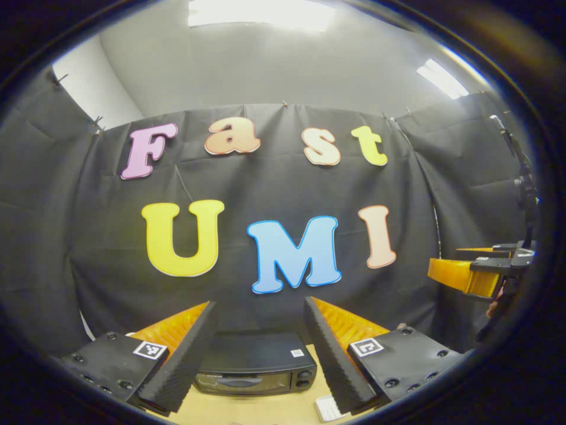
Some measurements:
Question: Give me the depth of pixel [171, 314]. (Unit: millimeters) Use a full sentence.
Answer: The range from the camera to pixel [171, 314] is 566 mm.

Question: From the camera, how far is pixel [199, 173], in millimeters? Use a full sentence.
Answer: The distance from the camera to pixel [199, 173] is 723 mm.

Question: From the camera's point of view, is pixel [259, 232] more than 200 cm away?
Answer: nope

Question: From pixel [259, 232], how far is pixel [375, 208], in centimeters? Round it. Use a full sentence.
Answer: A string stretched from pixel [259, 232] to pixel [375, 208] would measure 57 cm.

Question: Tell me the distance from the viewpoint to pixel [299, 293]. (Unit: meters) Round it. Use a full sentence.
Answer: Pixel [299, 293] has a depth from the camera of 0.69 m.

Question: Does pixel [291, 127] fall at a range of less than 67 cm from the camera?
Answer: nope

